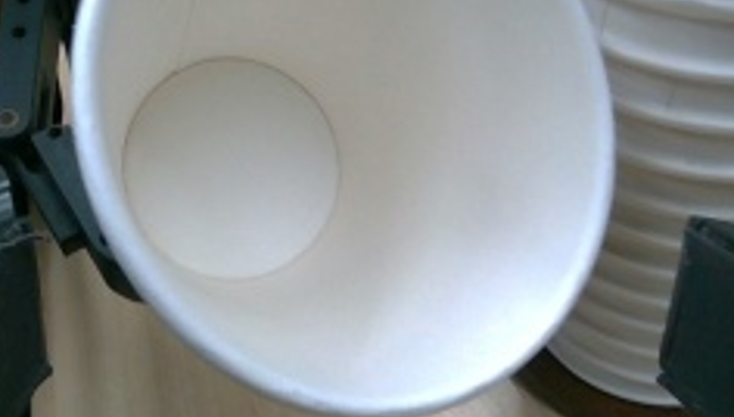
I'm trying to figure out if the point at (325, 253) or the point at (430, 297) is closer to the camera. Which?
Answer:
The point at (430, 297).
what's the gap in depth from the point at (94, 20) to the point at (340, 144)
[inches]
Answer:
3.4in.
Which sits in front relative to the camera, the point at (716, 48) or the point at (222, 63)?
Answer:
The point at (716, 48).
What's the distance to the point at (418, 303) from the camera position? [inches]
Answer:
5.2in.
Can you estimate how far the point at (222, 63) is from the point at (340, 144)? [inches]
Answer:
1.4in.
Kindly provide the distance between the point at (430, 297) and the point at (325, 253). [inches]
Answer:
1.5in.
